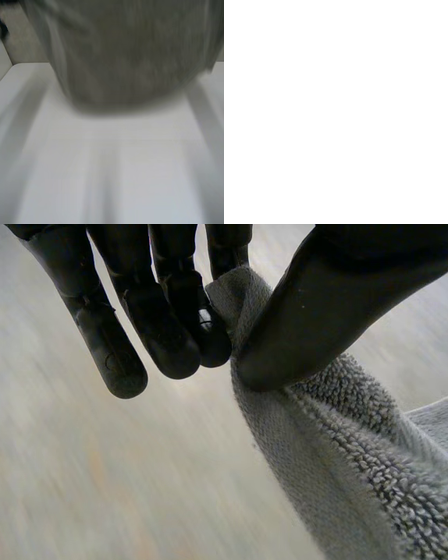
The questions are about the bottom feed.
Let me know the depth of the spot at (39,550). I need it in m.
0.429 m
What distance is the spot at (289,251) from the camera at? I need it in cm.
90.0 cm
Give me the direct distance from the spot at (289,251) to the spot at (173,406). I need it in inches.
24.6 in
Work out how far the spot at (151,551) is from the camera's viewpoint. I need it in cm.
44.2 cm
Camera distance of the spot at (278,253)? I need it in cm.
89.1 cm
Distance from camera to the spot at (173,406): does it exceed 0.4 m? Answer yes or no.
yes
